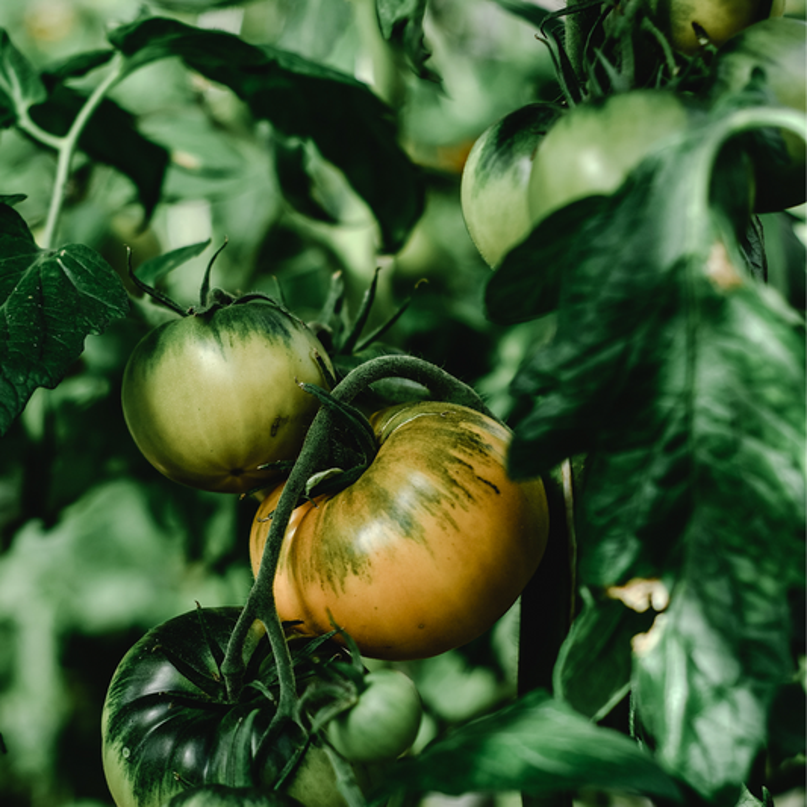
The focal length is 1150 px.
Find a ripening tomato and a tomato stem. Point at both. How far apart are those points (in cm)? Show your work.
Ripening tomato: at (414, 538), depth ≈ 30.6 cm
Tomato stem: at (297, 489), depth ≈ 30.7 cm
Gap across the image ≈ 3.4 cm
Depth gap = 30.7 - 30.6 = 0.1 cm
Total distance = sqrt(gap across the image^2 + depth gap^2) = sqrt(3.4^2 + 0.1^2) = 3.4 cm
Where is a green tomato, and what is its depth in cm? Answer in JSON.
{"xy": [223, 394], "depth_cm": 33.1}
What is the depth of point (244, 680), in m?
0.321
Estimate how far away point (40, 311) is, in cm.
32.3
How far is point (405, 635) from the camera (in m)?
0.312
